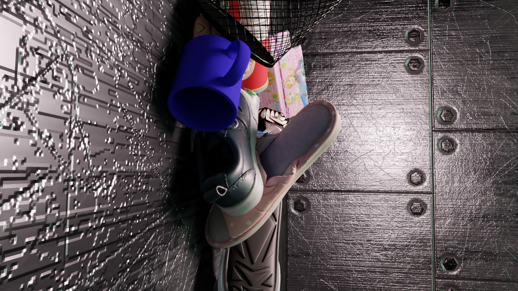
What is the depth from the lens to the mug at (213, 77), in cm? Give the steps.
Edge pixels: (219, 36), (196, 129)
Physical span across the line of sight ≈ 11.3 cm
Apparent span = √((219 - 196)² + (129 - 36)²) = 96 px
Focal length ≈ 370 px
Distance = focal length × physical span / apparent span = 370 × 11.3 / 96 = 43.6 cm
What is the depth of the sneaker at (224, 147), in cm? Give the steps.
Edge pixels: (241, 89), (247, 212)
Physical span across the line of sight ≈ 17.2 cm
Apparent span = √((247 - 241)² + (212 - 89)²) = 123 px
Distance = focal length × physical span / apparent span = 370 × 17.2 / 123 = 51.7 cm
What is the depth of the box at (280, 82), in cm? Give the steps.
Edge pixels: (292, 47), (292, 116)
Physical span across the line of sight ≈ 17.0 cm
Apparent span = 116 - 47 = 69 px
Distance = focal length × physical span / apparent span = 370 × 17.0 / 69 = 91.2 cm
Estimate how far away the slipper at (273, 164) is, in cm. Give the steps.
Edge pixels: (328, 102), (208, 244)
Physical span across the line of sight ≈ 27.1 cm
Apparent span = √((328 - 208)² + (244 - 102)²) = 186 px
Distance = focal length × physical span / apparent span = 370 × 27.1 / 186 = 53.9 cm
